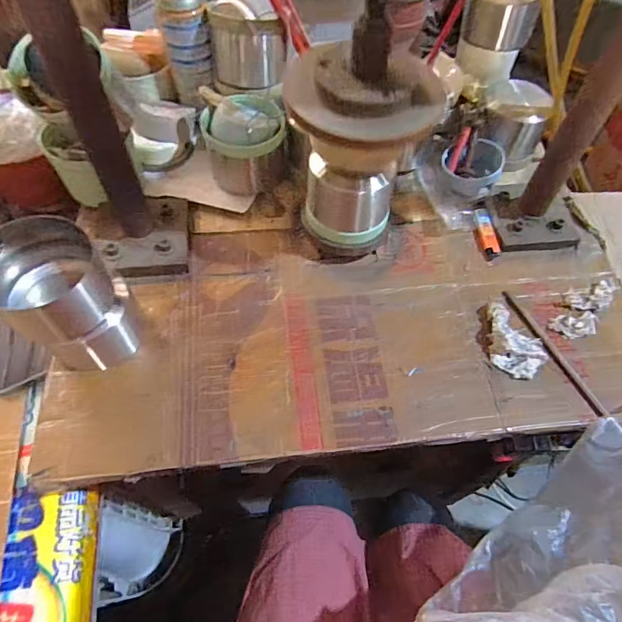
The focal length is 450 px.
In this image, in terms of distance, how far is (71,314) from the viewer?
1.453ft

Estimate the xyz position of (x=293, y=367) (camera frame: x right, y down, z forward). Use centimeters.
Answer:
(-2.0, 6.6, 51.7)

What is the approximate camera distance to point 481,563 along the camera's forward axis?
488 millimetres

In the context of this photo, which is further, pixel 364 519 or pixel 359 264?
pixel 364 519

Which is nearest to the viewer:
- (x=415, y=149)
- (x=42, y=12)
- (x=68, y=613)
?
(x=42, y=12)

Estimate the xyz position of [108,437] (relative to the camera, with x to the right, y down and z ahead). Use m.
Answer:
(-0.212, 0.133, 0.470)

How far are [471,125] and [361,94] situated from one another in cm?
30.3

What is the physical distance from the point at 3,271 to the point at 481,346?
1.687 ft

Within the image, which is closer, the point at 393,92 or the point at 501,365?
the point at 393,92

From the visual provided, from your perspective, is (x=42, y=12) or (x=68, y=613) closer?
(x=42, y=12)

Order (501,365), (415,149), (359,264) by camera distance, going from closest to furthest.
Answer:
(501,365) → (359,264) → (415,149)

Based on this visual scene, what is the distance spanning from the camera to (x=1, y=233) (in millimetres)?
434

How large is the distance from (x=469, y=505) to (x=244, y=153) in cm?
112.5

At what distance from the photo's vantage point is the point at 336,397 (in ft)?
1.632

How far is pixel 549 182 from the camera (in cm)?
57.6

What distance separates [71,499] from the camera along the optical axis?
48.6cm

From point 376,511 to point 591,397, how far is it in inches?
14.73

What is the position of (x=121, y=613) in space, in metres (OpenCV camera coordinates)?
(-0.387, 0.621, 0.889)

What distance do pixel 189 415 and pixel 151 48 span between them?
0.514 meters

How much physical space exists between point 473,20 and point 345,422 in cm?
58.7

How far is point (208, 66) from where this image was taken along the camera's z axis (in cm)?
63.8

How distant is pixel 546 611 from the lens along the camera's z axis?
377mm

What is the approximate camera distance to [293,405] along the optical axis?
0.491m
